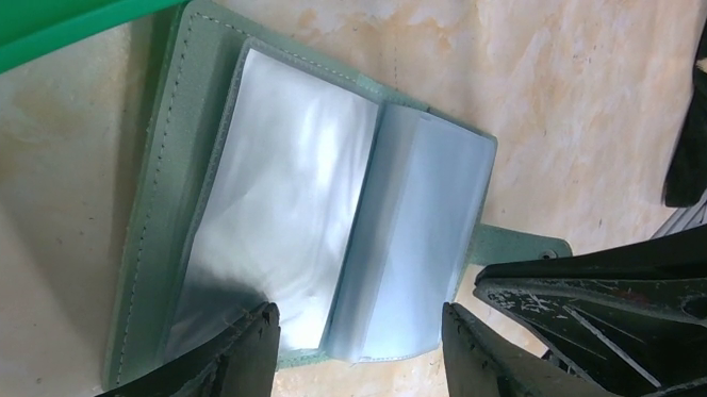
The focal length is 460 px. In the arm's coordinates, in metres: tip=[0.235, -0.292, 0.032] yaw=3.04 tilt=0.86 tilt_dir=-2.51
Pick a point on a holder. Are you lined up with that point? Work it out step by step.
Holder: pixel (325, 245)
Where the gripper would land if it went straight down: (320, 295)
Offset right in the image ~ 0.001 m
Offset up in the image ~ 0.018 m
Image right, in the arm's axes = (cos(yaw), sin(yaw)) = (cos(3.04), sin(3.04)) = (-0.995, 0.101)
Image up, in the arm's axes = (-sin(yaw), cos(yaw)) = (-0.101, -0.995)
Move = offset right * image right + offset up * image up = 0.001 * (-0.995, 0.101) + 0.018 * (-0.101, -0.995) = (-0.003, -0.018) m
New position = tip + move = (0.235, -0.292) + (-0.003, -0.018) = (0.232, -0.310) m
Length of the move = sqrt((-0.003)**2 + (-0.018)**2) = 0.018 m
Lined up (within 0.02 m)? 0.018 < 0.02, so yes
